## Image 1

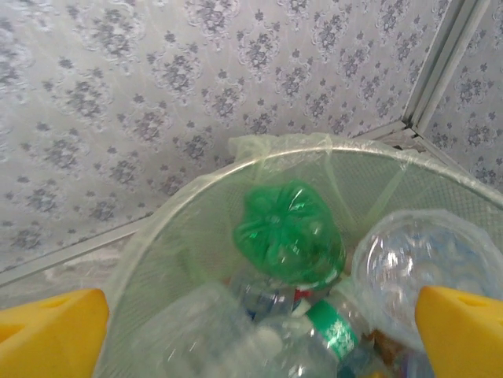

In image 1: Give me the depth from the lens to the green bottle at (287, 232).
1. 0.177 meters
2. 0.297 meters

1

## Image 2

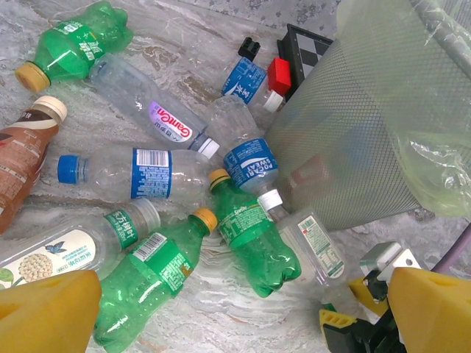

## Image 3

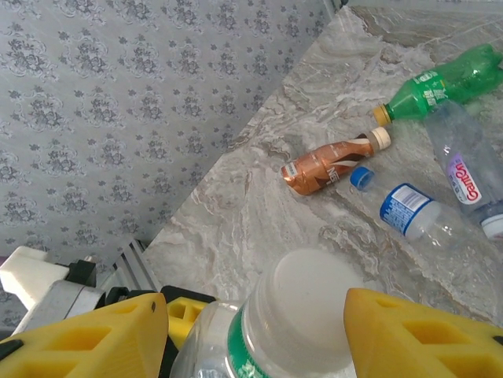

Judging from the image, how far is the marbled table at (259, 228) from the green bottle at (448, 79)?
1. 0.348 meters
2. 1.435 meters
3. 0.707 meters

1

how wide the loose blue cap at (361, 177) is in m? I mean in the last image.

0.027 meters.

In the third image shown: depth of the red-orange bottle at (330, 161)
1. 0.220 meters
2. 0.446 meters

2

